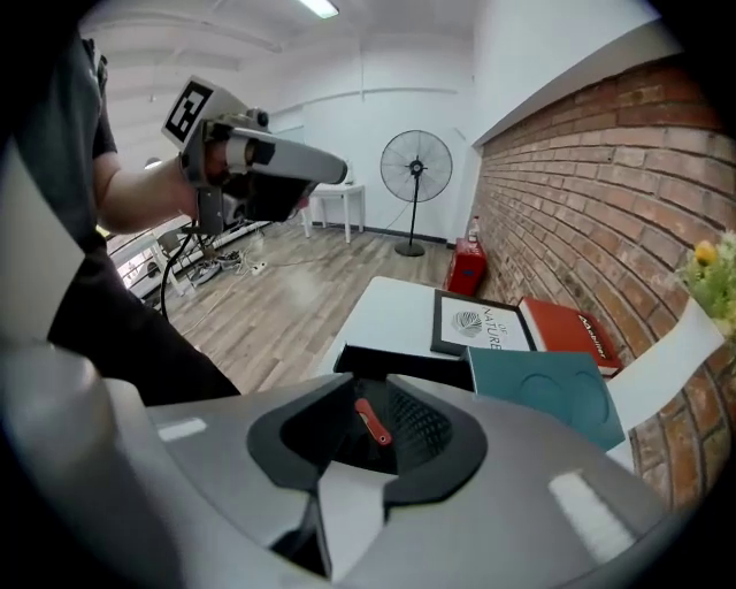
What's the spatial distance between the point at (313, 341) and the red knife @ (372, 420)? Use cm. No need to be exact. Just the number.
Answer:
104
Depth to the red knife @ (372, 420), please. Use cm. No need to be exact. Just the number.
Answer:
17
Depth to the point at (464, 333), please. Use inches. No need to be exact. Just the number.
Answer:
11
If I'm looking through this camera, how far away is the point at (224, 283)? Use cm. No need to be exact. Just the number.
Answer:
153
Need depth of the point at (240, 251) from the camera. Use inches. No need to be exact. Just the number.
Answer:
84
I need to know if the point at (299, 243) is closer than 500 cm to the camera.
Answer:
Yep.
